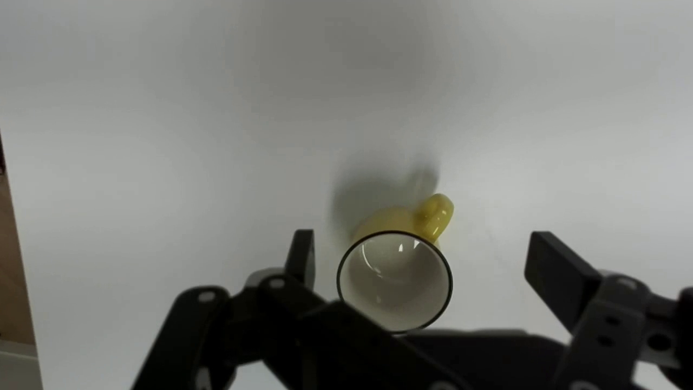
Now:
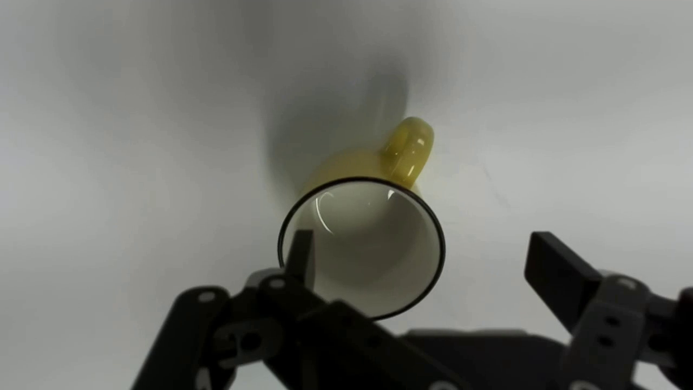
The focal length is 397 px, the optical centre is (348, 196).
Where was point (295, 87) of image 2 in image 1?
[360, 164]
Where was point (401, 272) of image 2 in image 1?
[419, 304]
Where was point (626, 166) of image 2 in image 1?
[593, 247]
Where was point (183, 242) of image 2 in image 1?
[261, 262]
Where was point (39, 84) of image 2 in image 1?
[189, 142]
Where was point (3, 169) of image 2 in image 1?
[149, 194]
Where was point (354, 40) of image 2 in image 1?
[405, 139]
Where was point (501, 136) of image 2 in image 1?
[501, 214]
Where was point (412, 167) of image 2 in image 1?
[437, 228]
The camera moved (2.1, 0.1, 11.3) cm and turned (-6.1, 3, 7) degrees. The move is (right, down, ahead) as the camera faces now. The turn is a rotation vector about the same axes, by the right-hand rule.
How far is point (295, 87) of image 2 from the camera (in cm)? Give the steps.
In image 1: (360, 164)
Lens distortion: small
With the camera's turn undone = (360, 164) rotated by (6.1, -3, -7) degrees = (333, 121)
Parallax in x = 333 − 295 = 38 px
Pixels from centre = 333 − 348 = -15 px
Depth = (focal length × move right − pixels from centre × move ahead) / parallax = (397 × 2.1 − (-15) × 11.3) / 38 = (833.7 − (-169.5)) / 38 = 1003.2 / 38 = 26.4 cm
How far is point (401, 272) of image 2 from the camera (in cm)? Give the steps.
In image 1: (419, 304)
Lens distortion: small
With the camera's turn undone = (419, 304) rotated by (6.1, -3, -7) degrees = (406, 251)
Parallax in y = 251 − 272 = -21 px
Pixels from centre = 251 − 196 = 55 px
Depth = (focal length × move down − pixels from centre × move ahead) / parallax = (397 × 0.1 − 55 × 11.3) / (-21) = (39.7 − 621.5) / (-21) = -581.8 / (-21) = 27.7 cm
